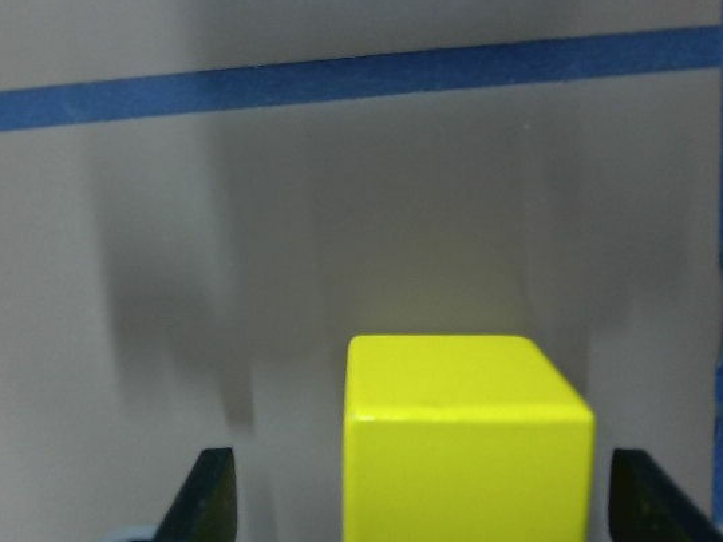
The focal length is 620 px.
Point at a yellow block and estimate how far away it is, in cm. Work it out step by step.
Pixel: (469, 443)
Endpoints: (344, 460), (591, 460)
Size in the image = 591 - 344 = 247 px
Real size ~ 4.8 cm
Depth = focal length * real size / size in the image = 620 * 4.8 / 247 = 12.0 cm
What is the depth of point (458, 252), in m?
0.16
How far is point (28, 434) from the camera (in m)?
0.17
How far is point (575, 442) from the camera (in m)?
0.12
